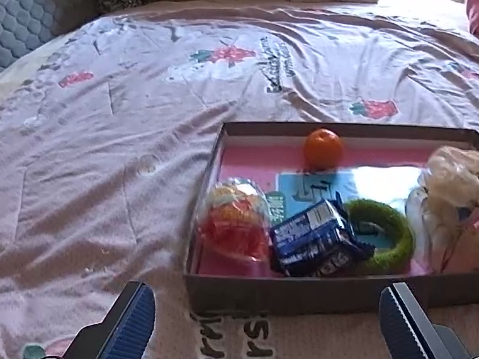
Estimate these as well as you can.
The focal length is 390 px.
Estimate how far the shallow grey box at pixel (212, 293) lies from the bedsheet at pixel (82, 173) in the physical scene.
22.6 cm.
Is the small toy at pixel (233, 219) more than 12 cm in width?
No.
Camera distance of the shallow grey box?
24.6 cm.
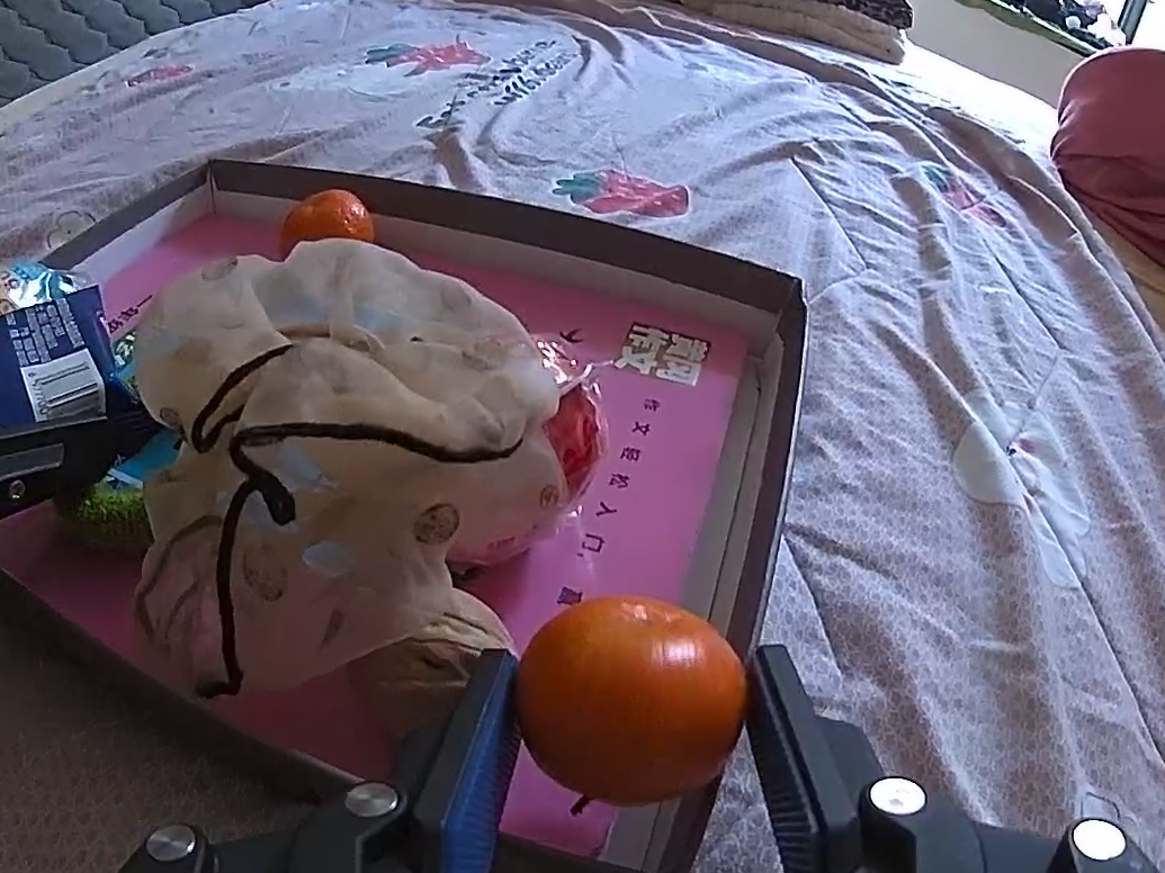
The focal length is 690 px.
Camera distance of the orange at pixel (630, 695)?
9.7 cm.
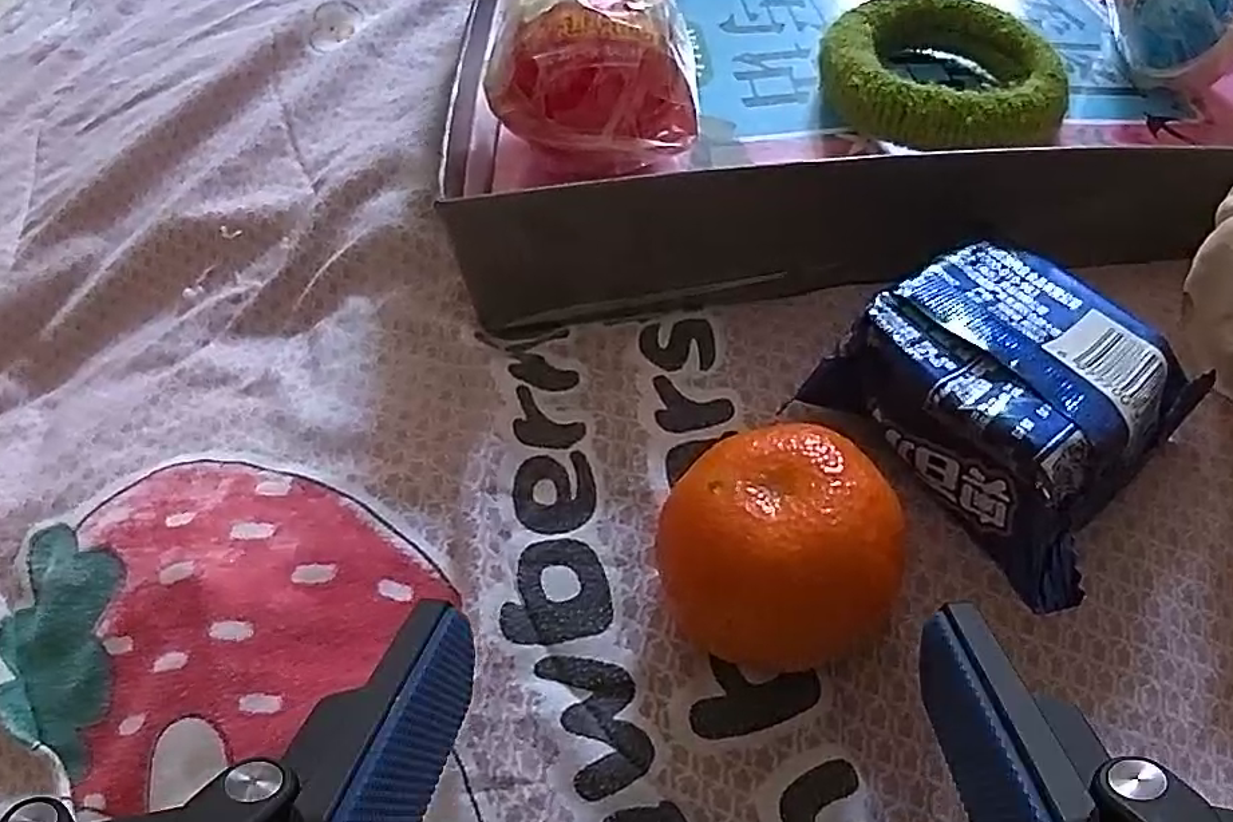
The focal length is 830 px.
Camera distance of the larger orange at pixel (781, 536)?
11.9 cm.
